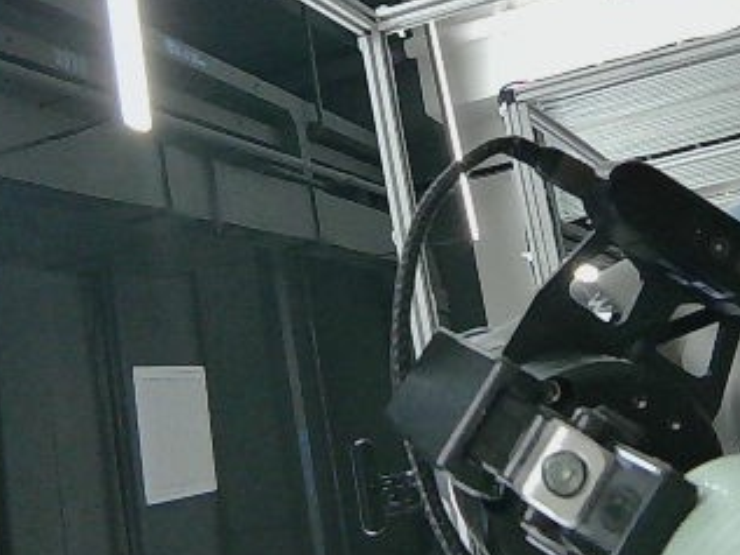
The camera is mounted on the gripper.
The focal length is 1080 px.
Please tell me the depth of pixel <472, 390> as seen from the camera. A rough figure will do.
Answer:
Seen from the camera, pixel <472, 390> lies at a depth of 0.25 meters.
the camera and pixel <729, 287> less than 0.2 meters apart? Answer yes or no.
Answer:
No.
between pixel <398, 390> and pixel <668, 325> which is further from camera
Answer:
Of pixel <398, 390> and pixel <668, 325>, the more distant from the viewpoint is pixel <668, 325>.
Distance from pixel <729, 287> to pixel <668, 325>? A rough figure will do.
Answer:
As the crow flies, pixel <668, 325> to pixel <729, 287> is 0.03 meters.
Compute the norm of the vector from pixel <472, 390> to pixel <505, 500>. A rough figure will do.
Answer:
A string stretched from pixel <472, 390> to pixel <505, 500> would measure 0.07 meters.
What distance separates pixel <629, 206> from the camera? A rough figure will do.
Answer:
From where the picture was taken, pixel <629, 206> is about 0.34 meters away.
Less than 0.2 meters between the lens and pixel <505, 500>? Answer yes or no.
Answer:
No.
